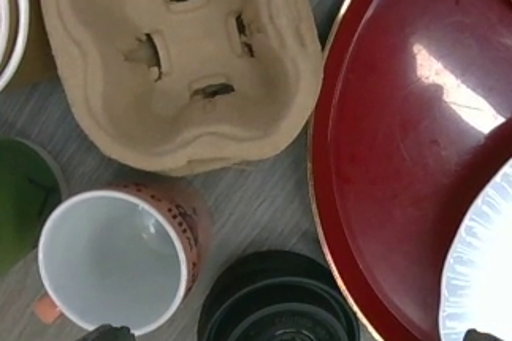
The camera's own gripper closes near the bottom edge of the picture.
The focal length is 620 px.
Relative to the gripper, how far over to the left or right is the pink mug at [121, 248] in cm? left by 8.5 cm
Measured only along the gripper's pointing direction, how far away from the fingertips is the pink mug at [121, 248] in cm? 11.3 cm
How much reach is still needed along the approach axis to get level with the black lid in cm? 9.7 cm
